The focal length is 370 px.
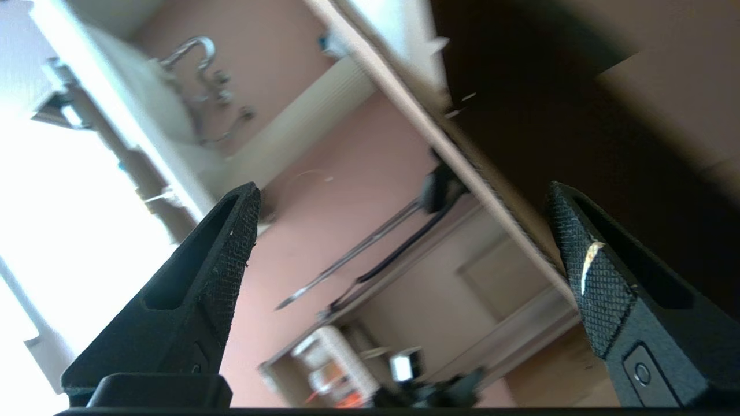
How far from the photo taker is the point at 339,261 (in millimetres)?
1482

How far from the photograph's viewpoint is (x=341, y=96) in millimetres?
1341

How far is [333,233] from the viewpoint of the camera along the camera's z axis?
150.0 centimetres
